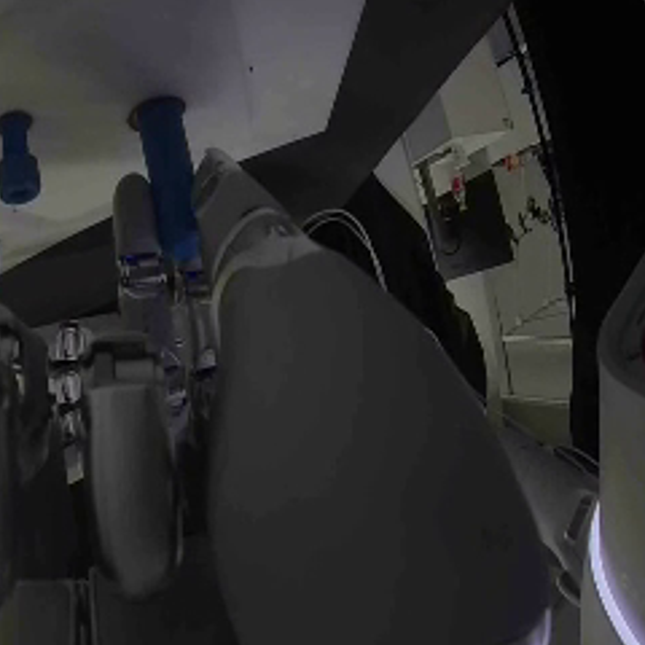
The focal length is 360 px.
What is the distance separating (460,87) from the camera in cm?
128.4

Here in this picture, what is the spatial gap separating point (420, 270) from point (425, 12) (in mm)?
1363

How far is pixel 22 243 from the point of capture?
159 mm

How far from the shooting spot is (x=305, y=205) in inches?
17.91

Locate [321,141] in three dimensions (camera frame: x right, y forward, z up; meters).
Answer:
(0.001, 0.245, 0.103)

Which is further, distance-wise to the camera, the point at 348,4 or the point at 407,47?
the point at 407,47

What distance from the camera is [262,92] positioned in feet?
0.47

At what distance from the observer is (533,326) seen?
10.309 feet

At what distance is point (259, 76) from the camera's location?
5.08 inches

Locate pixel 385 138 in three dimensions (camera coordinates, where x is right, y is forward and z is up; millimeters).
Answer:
(56, 296, 126)

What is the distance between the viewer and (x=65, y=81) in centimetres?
7.3

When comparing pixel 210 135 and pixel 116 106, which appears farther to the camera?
pixel 210 135

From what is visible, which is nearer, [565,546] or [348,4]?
[348,4]

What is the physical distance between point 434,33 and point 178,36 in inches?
4.83

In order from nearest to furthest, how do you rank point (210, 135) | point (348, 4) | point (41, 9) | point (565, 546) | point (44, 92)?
point (41, 9) < point (44, 92) < point (348, 4) < point (210, 135) < point (565, 546)

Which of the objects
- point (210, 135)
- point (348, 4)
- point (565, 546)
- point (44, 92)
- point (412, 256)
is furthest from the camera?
point (412, 256)

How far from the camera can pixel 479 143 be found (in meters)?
1.47

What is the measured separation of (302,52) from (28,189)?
103 millimetres

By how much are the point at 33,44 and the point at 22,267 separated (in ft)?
0.74

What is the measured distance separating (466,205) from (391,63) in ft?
5.12

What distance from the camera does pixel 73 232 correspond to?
0.20 m

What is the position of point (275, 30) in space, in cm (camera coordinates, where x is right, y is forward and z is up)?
(-1.4, 10.5, 7.7)

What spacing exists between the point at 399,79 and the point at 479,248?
157.7 centimetres
